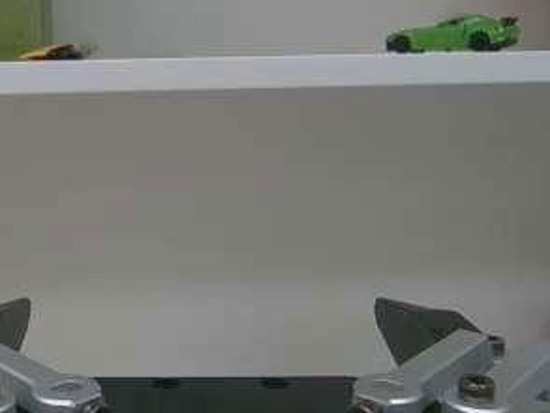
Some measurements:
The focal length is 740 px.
<question>What is the distance between the camera and the surface at column 365, row 15?</question>
<answer>0.671 meters</answer>
<question>What's the distance between the surface at column 198, row 327 and the surface at column 100, row 256?</question>
<answer>0.113 meters</answer>
<question>Find the distance between the surface at column 100, row 256 and the camera.</question>
<answer>0.662 meters</answer>
<question>How far back from the lens is the surface at column 333, row 12?</question>
<answer>0.664 meters</answer>
<question>Let me check the distance from the surface at column 333, row 12 to the surface at column 177, row 306.</question>
<answer>0.302 meters</answer>
<question>depth of the surface at column 177, row 306</question>
<answer>0.685 meters</answer>
<question>Where along the depth axis is the surface at column 393, row 271, counting from the camera?</question>
<answer>0.723 meters</answer>
